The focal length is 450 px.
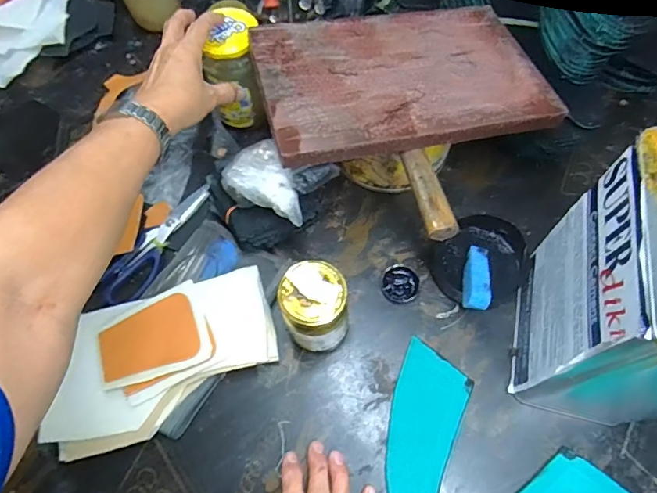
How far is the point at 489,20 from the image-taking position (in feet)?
1.642

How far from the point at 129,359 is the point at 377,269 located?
0.886 feet

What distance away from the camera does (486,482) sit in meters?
0.415

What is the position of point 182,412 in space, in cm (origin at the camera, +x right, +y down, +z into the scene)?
(-13.9, 15.8, 43.5)

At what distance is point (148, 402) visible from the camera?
423 mm

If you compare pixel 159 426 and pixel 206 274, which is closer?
pixel 159 426

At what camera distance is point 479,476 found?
0.418 meters

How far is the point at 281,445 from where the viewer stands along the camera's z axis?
0.435 metres

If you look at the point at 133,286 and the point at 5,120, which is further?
the point at 5,120

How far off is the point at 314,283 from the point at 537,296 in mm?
213

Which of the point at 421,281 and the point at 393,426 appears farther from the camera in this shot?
the point at 421,281

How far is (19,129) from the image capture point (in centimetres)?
59.0

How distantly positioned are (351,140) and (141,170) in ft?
0.579

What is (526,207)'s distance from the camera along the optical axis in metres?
0.536

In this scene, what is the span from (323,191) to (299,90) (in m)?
0.150

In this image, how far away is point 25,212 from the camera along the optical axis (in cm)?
27.0

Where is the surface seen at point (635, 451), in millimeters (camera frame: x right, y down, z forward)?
(287, 192, 424)

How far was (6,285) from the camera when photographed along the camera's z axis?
0.797 ft

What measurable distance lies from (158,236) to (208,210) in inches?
2.50

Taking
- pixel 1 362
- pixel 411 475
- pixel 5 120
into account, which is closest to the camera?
pixel 1 362

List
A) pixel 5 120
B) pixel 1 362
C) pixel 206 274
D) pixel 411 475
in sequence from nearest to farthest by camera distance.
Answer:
pixel 1 362 → pixel 411 475 → pixel 206 274 → pixel 5 120

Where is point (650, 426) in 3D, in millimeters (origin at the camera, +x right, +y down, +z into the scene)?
(306, 171, 431)

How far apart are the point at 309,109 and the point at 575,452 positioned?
404mm
